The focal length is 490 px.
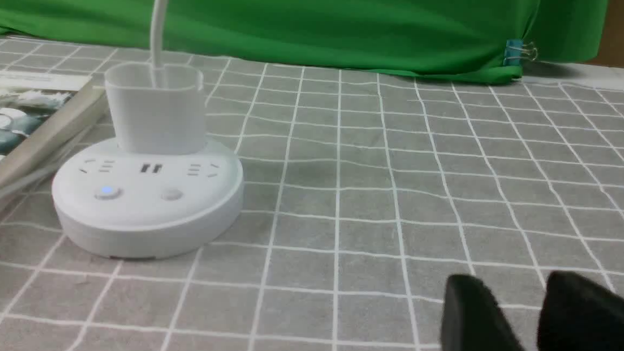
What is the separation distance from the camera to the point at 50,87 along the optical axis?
0.431 m

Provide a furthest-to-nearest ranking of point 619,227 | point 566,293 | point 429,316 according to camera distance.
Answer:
point 619,227 → point 429,316 → point 566,293

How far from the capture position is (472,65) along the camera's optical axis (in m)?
0.610

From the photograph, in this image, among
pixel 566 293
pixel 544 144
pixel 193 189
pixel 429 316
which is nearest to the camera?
pixel 566 293

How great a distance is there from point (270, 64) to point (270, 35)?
0.115 ft

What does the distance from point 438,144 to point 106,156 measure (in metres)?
0.300

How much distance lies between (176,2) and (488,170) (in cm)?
40.5

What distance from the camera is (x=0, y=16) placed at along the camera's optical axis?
1.979ft

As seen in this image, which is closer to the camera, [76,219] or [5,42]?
[76,219]

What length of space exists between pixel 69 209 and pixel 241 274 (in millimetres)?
119

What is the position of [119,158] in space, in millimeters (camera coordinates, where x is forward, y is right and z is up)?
(370, -143, 13)

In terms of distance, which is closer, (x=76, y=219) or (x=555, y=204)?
(x=76, y=219)

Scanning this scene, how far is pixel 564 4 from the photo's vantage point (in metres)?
0.585

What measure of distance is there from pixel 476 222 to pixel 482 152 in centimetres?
11.6

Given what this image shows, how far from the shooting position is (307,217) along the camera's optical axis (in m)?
0.373

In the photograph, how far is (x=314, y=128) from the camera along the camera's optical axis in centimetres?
48.5

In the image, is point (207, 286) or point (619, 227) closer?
point (207, 286)

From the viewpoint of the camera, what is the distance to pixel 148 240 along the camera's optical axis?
0.317 metres

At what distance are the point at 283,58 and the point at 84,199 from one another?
346mm

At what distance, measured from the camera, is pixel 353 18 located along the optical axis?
23.21 inches

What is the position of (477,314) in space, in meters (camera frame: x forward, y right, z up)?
(0.096, 0.033, -0.027)

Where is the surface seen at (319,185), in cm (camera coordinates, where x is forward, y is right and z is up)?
(40.8, 0.6, -0.9)

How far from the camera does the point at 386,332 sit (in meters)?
0.292
